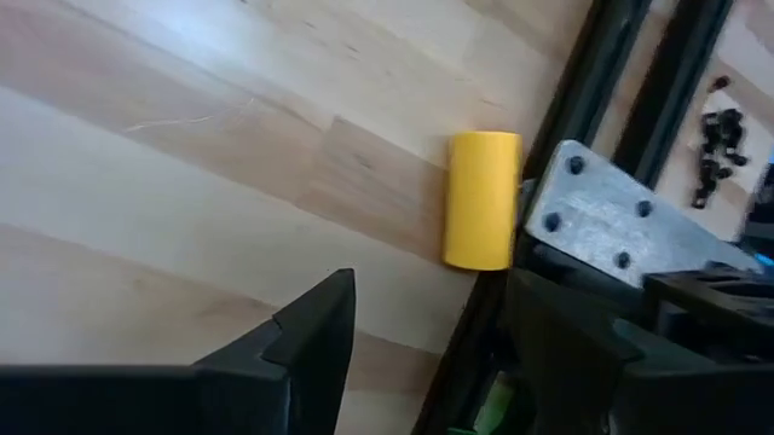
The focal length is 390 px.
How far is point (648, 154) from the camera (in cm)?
20.7
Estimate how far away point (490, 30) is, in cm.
18.9
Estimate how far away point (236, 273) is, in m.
0.163
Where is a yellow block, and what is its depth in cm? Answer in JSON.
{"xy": [485, 198], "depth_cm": 17.3}
